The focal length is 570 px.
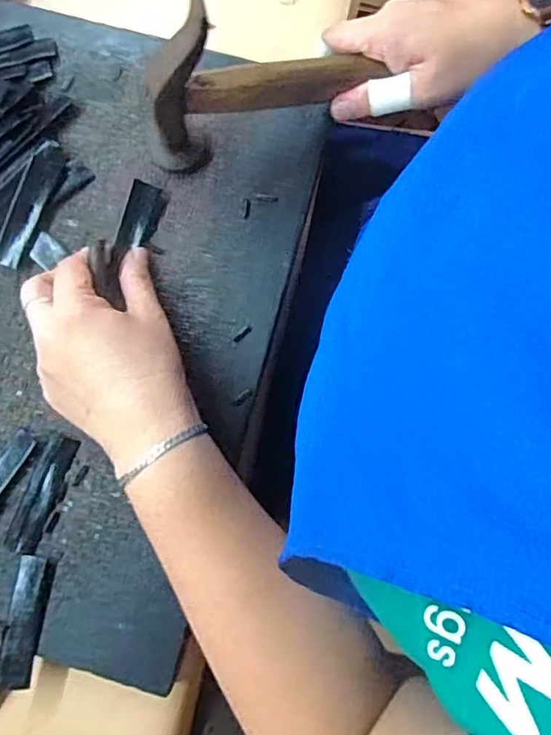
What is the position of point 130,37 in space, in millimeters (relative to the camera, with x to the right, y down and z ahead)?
(-107, -243, 392)

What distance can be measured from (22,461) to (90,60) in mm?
280

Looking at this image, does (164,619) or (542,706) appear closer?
(542,706)

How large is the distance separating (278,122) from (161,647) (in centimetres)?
33.5

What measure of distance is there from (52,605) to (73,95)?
0.33 metres

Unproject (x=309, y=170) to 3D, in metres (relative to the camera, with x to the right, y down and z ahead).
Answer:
(0.024, -0.136, 0.374)

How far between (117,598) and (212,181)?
0.27 meters

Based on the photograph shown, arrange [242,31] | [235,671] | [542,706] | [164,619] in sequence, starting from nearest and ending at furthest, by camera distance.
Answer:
[542,706] < [235,671] < [164,619] < [242,31]

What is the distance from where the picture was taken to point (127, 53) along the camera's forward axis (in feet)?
1.28

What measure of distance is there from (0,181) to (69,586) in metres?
0.26

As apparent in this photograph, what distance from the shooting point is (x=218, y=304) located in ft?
1.23

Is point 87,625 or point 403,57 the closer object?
point 403,57

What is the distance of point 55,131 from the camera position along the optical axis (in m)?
0.38

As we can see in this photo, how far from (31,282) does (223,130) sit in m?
0.16

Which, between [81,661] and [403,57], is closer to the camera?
[403,57]

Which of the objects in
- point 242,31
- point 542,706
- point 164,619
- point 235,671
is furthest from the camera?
point 242,31

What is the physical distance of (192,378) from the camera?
37.0 centimetres

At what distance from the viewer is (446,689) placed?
191mm

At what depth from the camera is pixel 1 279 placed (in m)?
0.38

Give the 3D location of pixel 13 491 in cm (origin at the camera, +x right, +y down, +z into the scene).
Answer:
(-16.0, 7.2, 37.0)

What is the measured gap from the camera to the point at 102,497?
1.215ft

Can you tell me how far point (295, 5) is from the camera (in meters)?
0.41

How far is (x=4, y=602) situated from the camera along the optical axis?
0.37 m
